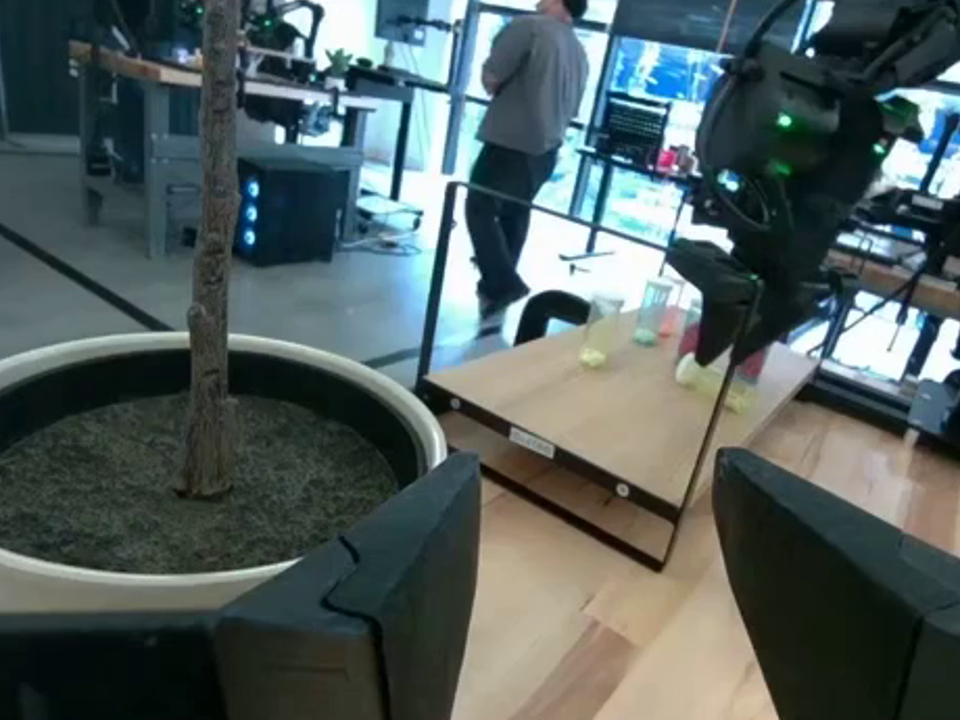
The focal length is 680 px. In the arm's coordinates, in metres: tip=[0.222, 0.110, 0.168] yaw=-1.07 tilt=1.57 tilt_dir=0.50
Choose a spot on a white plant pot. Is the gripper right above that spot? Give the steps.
White plant pot: pixel (132, 474)
Spot straight below the gripper: below the image
Error right in the image ≈ -0.110 m
Error up in the image ≈ 0.066 m
Image right, in the arm's axes = (cos(yaw), sin(yaw)) = (cos(-1.07), sin(-1.07)) = (0.480, -0.877)
Image up, in the arm's axes = (-sin(yaw), cos(yaw)) = (0.877, 0.480)
Move = error right × image right + error up × image up = -0.110 × (0.480, -0.877) + 0.066 × (0.877, 0.480) = (0.005, 0.128) m
New position = tip + move = (0.222, 0.110) + (0.005, 0.128) = (0.227, 0.238) m
Distance to move = √(0.005² + 0.128²) = 0.128 m
Lined up (within 0.02 m)? 0.128 ≥ 0.02, so no
